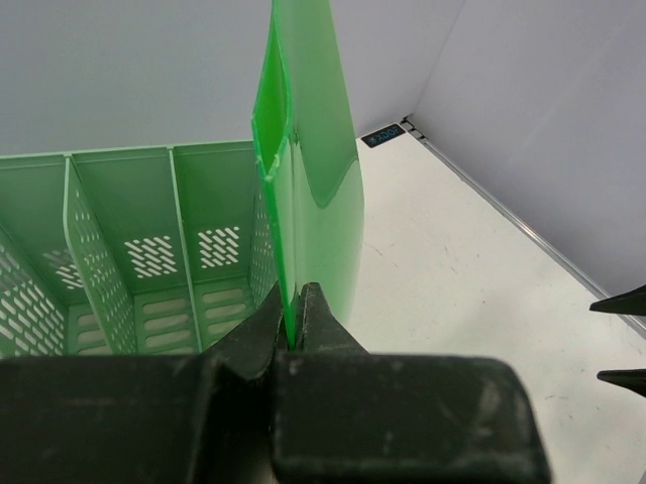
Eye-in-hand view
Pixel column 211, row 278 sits 55 cm from the camera.
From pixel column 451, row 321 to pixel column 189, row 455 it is 63 cm.
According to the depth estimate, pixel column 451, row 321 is 62 cm from the camera.
